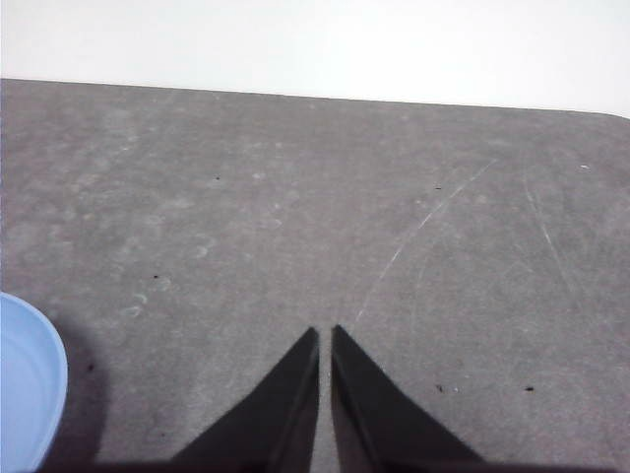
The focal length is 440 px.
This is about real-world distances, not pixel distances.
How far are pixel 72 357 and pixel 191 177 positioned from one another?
0.745 ft

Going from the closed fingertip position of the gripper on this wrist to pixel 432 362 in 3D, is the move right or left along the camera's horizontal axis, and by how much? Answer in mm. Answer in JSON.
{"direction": "right", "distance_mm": 65}

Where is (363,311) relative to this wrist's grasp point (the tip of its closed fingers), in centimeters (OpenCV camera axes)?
(2.7, 2.3, 17.8)

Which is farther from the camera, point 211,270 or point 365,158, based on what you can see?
point 365,158

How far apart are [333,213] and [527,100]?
46.0 centimetres

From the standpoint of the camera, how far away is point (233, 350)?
266 millimetres

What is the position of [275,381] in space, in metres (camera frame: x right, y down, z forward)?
(-0.010, 0.030, 0.091)

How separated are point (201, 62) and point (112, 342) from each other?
1.658 feet

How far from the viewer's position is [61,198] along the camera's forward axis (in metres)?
0.39

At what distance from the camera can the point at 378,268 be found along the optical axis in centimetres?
34.2

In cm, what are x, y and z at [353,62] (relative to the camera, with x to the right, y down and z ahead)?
(4.6, -25.5, 65.8)

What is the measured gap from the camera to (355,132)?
581 mm

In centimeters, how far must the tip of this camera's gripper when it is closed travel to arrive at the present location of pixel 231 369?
14.9

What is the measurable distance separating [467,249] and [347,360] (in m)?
0.30

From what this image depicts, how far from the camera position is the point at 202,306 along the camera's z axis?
0.966 feet

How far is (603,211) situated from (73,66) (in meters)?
0.72

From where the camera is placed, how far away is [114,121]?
0.55 metres

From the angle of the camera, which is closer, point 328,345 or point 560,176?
point 328,345

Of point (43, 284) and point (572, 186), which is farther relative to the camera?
point (572, 186)

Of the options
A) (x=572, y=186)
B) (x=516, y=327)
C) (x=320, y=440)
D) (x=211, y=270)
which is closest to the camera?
(x=320, y=440)

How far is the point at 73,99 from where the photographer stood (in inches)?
23.83

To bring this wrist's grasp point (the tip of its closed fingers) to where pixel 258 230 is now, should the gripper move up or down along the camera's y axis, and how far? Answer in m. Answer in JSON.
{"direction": "up", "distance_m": 0.034}

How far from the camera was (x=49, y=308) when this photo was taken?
284 millimetres

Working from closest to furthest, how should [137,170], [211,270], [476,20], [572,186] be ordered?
[211,270]
[137,170]
[572,186]
[476,20]

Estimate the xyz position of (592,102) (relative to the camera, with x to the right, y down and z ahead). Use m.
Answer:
(0.419, -0.206, 0.694)

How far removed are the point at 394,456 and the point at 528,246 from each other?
357 millimetres

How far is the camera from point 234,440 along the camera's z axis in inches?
2.80
